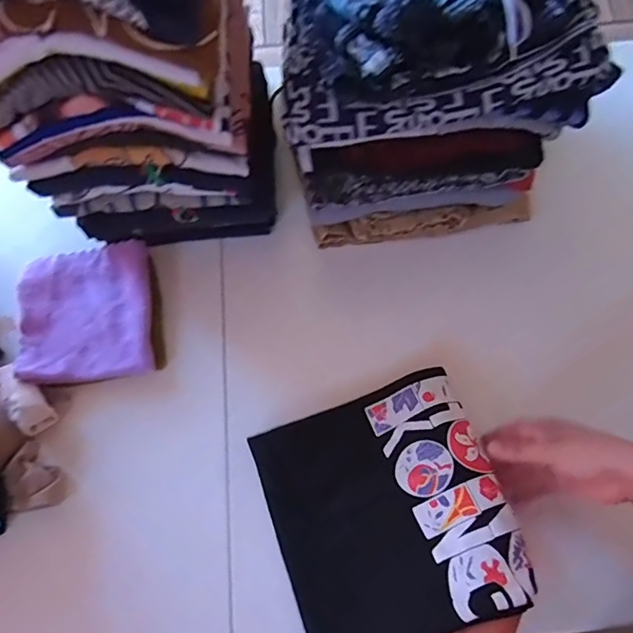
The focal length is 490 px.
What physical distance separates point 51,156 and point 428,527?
49.2 centimetres

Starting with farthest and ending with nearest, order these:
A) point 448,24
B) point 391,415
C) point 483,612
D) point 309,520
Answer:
point 391,415 > point 309,520 > point 448,24 > point 483,612

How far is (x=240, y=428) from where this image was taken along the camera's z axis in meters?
0.558

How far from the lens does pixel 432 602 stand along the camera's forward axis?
0.402 meters

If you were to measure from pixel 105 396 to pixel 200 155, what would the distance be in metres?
0.282

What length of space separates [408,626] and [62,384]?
17.36 inches

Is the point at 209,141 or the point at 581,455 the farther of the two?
the point at 209,141

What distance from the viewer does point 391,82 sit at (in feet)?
1.422

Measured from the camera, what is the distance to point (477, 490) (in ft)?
1.414

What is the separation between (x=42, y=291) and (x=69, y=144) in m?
0.193

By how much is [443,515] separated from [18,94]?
1.639 ft

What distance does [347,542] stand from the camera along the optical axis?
1.442ft

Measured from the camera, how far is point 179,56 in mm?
399

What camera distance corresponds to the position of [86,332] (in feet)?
1.904

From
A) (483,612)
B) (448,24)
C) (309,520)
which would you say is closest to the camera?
(483,612)

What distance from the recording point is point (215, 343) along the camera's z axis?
585 mm

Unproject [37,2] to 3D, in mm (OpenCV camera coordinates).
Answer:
(-181, -202, 371)

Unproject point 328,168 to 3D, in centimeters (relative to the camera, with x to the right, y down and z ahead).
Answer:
(1.6, -14.6, 52.8)

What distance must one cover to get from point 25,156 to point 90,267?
14.7 cm

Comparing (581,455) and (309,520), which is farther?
(309,520)

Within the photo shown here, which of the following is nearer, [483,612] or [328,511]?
[483,612]

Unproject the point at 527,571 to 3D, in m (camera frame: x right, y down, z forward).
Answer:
(0.184, 0.224, 0.388)

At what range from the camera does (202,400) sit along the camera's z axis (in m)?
0.558
